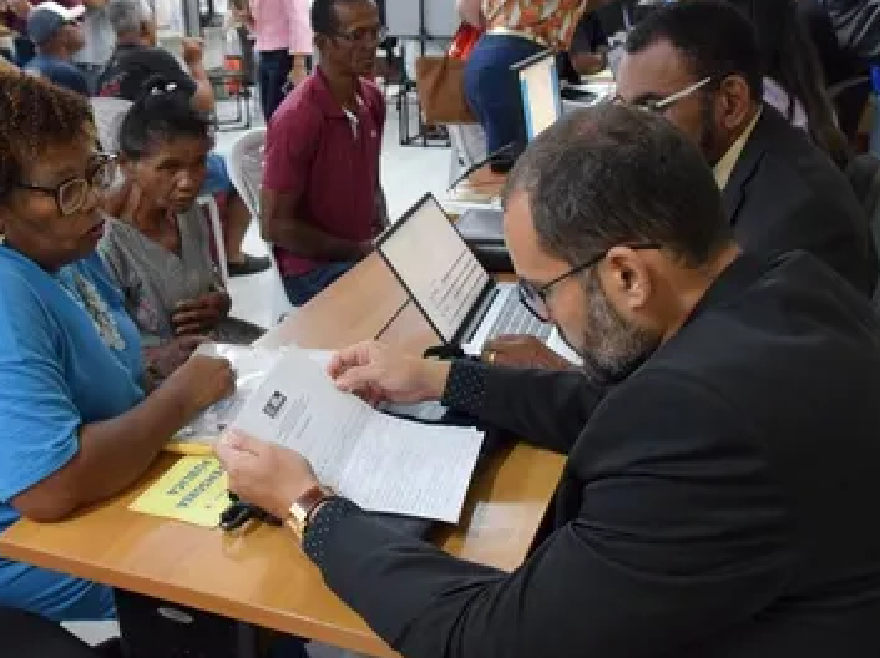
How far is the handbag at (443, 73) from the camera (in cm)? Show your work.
Edges: (462, 22), (456, 124)
Real size ≈ 38.1 cm
Size in pixels = √((462 − 456)² + (124 − 22)²) = 102 px
Focal length ≈ 950 px
Distance = focal length × real size ÷ size in pixels = 950 × 38.1 ÷ 102 = 354.9 cm
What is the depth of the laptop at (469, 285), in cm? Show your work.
Edges: (425, 194), (575, 362)
Real size ≈ 39.9 cm
Size in pixels = √((575 − 425)² + (362 − 194)²) = 225 px
Distance = focal length × real size ÷ size in pixels = 950 × 39.9 ÷ 225 = 168.5 cm
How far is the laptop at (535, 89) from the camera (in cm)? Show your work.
Edges: (534, 55), (547, 128)
Real size ≈ 20.7 cm
Size in pixels = √((547 − 534)² + (128 − 55)²) = 74 px
Distance = focal length × real size ÷ size in pixels = 950 × 20.7 ÷ 74 = 265.7 cm
